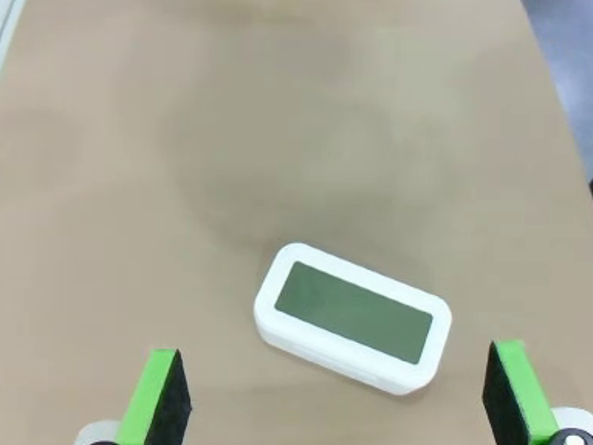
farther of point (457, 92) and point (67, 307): Point (457, 92)
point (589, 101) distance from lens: 69.2 inches
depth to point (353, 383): 16.3 inches
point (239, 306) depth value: 17.3 inches
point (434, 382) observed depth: 16.4 inches
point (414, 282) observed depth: 17.9 inches
